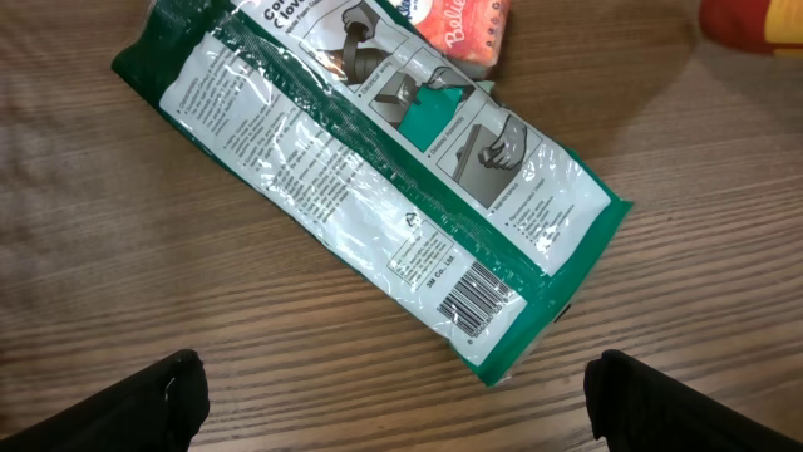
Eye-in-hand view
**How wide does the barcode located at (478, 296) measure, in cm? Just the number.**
3

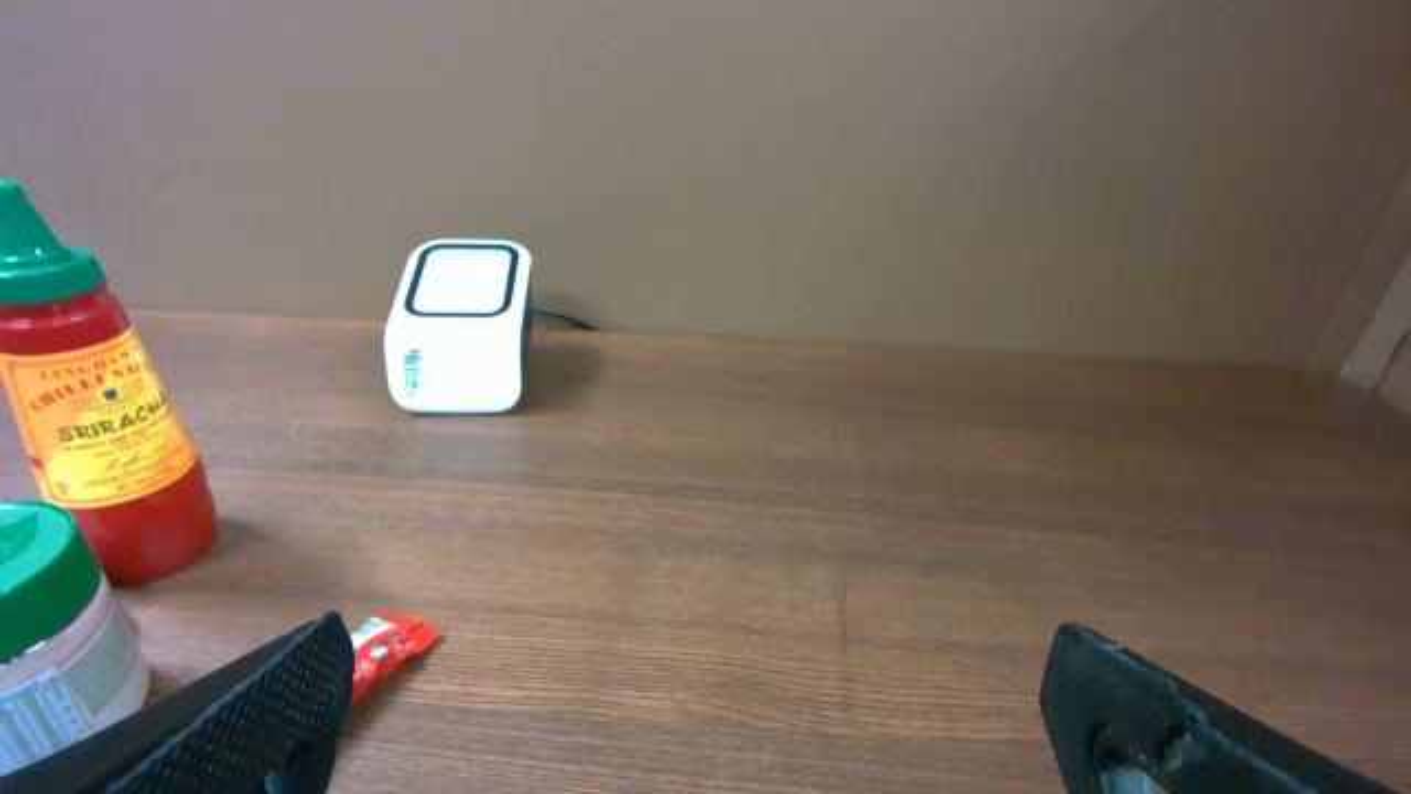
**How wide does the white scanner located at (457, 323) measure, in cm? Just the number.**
9

